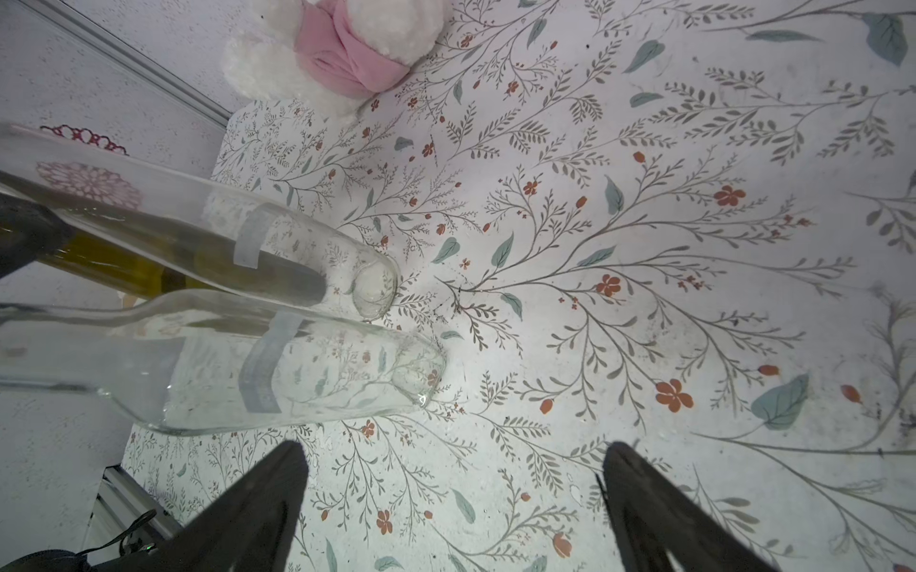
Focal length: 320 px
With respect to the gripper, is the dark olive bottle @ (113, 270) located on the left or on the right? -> left
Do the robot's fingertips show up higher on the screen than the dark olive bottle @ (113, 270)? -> no
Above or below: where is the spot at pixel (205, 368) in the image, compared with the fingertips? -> above
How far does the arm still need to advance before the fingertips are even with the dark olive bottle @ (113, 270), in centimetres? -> 17 cm
